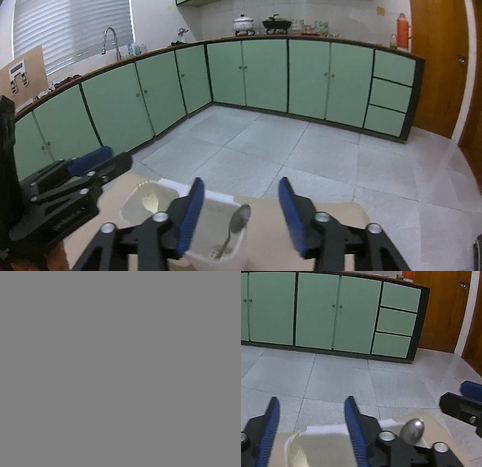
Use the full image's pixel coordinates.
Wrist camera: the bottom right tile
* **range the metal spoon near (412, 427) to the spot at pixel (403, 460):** 0.5 ft.
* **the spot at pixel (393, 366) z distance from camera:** 5.9 ft.
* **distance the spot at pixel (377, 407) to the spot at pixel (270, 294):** 4.2 ft.
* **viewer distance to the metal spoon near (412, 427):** 0.7 ft.
